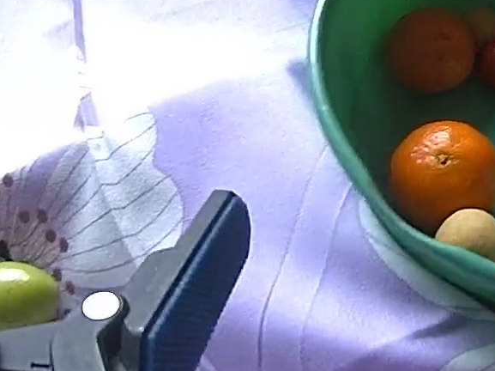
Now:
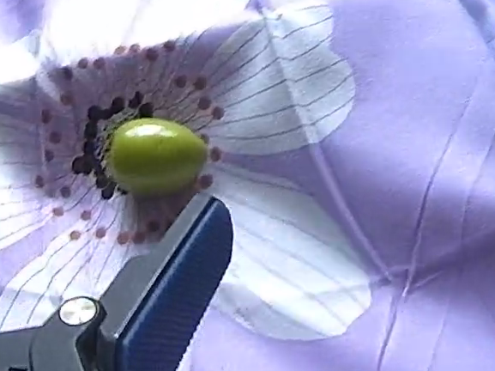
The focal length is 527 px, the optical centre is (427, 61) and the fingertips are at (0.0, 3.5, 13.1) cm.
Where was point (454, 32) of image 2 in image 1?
[283, 124]
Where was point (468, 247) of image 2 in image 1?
out of view
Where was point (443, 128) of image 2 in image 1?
[273, 249]
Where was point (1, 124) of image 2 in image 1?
out of view
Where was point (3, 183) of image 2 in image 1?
out of view
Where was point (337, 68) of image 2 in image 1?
[161, 188]
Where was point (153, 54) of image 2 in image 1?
out of view
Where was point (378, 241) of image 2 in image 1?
out of view
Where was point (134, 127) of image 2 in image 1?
out of view
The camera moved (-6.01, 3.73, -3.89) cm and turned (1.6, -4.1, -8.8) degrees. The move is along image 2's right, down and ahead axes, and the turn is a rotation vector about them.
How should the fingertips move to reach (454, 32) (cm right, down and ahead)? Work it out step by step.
In image 1: (283, 124)
Lens distortion: small
Corrected for the turn = (283, 124) rotated by (-1.6, 4.1, 8.8) degrees = (313, 118)
Disparity in x = 313 - 454 = -141 px
Pixels from centre = 313 - 427 = -114 px
Depth = (focal length * move right - pixels from centre * move ahead) / disparity = (527 * (-6.01) - (-114) * (-3.89)) / (-141) = (-3167.27 - 443.46) / (-141) = -3610.73 / (-141) = 25.6 cm
Right of the camera = (x - centre x) * depth / focal length = (454 - 427) * 25.6 / 527 = 1.3 cm
Down from the camera = (y - centre y) * depth / focal length = (32 - 61) * 25.6 / 527 = -1.4 cm
Offset = (right, down, depth) - fingertips = (1.3, -1.4, 25.6) - (0.0, 3.5, 13.1) = (1.3, -4.9, 12.5) cm
Between the fingers? no
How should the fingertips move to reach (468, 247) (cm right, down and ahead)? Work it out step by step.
In image 1: out of view, so can't triangulate
Estimated depth ≈ 19.2 cm
Right of the camera ≈ 1.6 cm
Down from the camera ≈ 7.1 cm
Offset = (right, down, depth) - fingertips = (1.6, 7.1, 19.2) - (0.0, 3.5, 13.1) = (1.6, 3.6, 6.1) cm
Between the fingers? no
